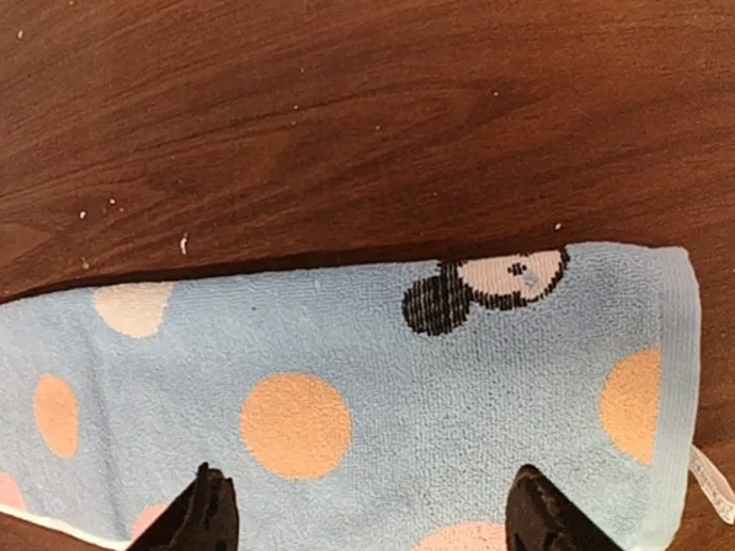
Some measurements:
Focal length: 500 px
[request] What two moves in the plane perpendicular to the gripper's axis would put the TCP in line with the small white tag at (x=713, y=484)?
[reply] 13.8 cm right, 6.2 cm down
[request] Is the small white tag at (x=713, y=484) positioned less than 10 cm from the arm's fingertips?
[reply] no
